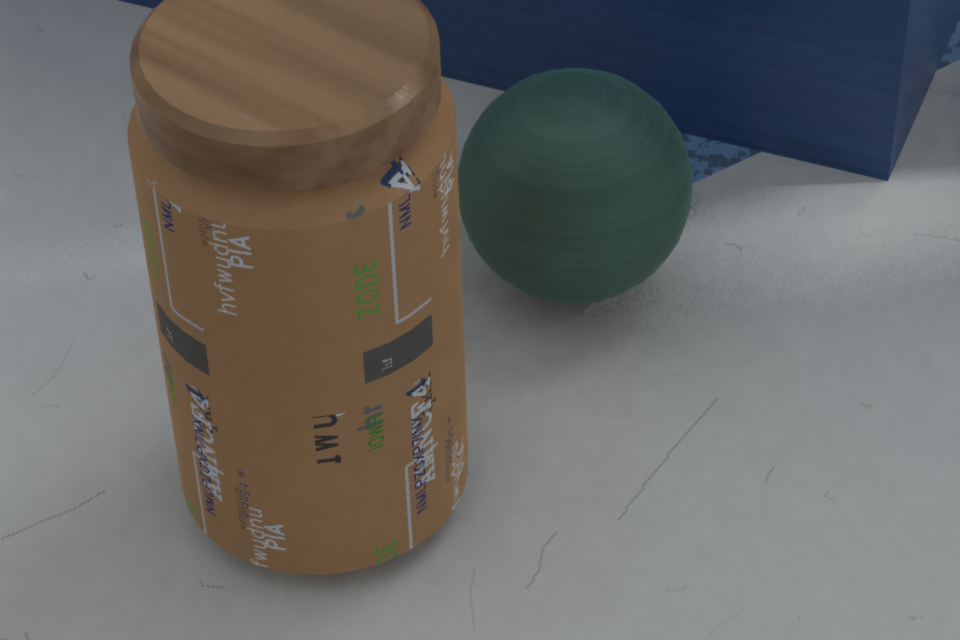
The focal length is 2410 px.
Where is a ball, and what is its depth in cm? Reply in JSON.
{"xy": [574, 185], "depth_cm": 55.2}
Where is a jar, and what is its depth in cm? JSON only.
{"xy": [304, 272], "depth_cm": 46.2}
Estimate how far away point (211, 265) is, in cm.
46.5
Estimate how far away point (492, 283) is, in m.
0.598
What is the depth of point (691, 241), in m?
0.608
